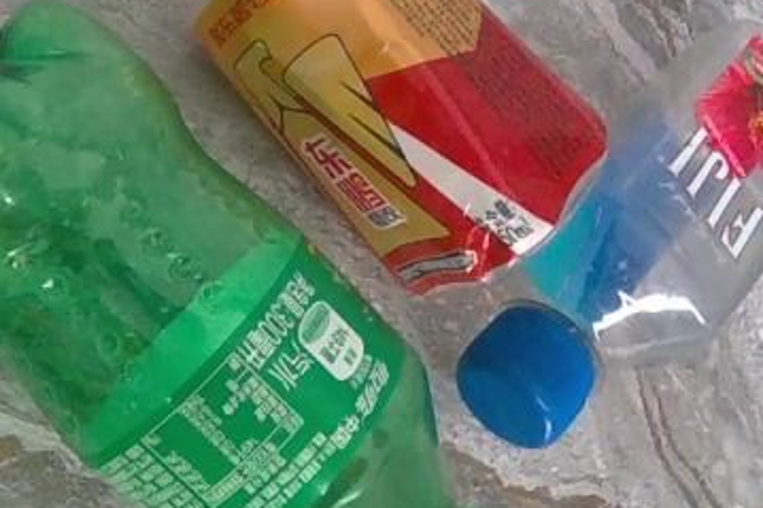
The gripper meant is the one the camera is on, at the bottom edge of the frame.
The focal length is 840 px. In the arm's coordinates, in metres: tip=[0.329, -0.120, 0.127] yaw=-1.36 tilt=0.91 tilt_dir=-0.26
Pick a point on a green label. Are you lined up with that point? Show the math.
Green label: at (275, 415)
Where the gripper would land if lowered vertically: (187, 482)
Gap right in the image ≈ 0.012 m
Gap up in the image ≈ 0.011 m
Image right, in the arm's axes = (cos(yaw), sin(yaw)) = (cos(-1.36), sin(-1.36)) = (0.209, -0.978)
Image up, in the arm's axes = (-sin(yaw), cos(yaw)) = (0.978, 0.209)
Move = gap right * image right + gap up * image up = 0.012 * (0.209, -0.978) + 0.011 * (0.978, 0.209) = (0.013, -0.009) m
New position = tip + move = (0.329, -0.120) + (0.013, -0.009) = (0.342, -0.129) m
Length of the move = sqrt(0.013^2 + (-0.009)^2) = 0.016 m
Lined up (within 0.02 m)? 0.016 < 0.02, so yes
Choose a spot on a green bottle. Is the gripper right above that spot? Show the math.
Green bottle: at (43, 202)
Where the gripper would land if lowered vertically: (187, 482)
Gap right in the image ≈ -0.029 m
Gap up in the image ≈ 0.045 m
Image right, in the arm's axes = (cos(yaw), sin(yaw)) = (cos(-1.36), sin(-1.36)) = (0.209, -0.978)
Image up, in the arm's axes = (-sin(yaw), cos(yaw)) = (0.978, 0.209)
Move = gap right * image right + gap up * image up = -0.029 * (0.209, -0.978) + 0.045 * (0.978, 0.209) = (0.038, 0.038) m
New position = tip + move = (0.329, -0.120) + (0.038, 0.038) = (0.367, -0.082) m
Length of the move = sqrt(0.038^2 + 0.038^2) = 0.054 m
Lined up (within 0.02 m)? 0.054 >= 0.02, so no
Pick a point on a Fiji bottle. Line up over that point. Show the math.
Fiji bottle: at (723, 149)
Where the gripper would land if lowered vertically: (187, 482)
Gap right in the image ≈ 0.147 m
Gap up in the image ≈ 0.085 m
Image right, in the arm's axes = (cos(yaw), sin(yaw)) = (cos(-1.36), sin(-1.36)) = (0.209, -0.978)
Image up, in the arm's axes = (-sin(yaw), cos(yaw)) = (0.978, 0.209)
Move = gap right * image right + gap up * image up = 0.147 * (0.209, -0.978) + 0.085 * (0.978, 0.209) = (0.114, -0.126) m
New position = tip + move = (0.329, -0.120) + (0.114, -0.126) = (0.443, -0.246) m
Length of the move = sqrt(0.114^2 + (-0.126)^2) = 0.170 m
Lined up before the move (within 0.02 m)? 0.170 >= 0.02, so no
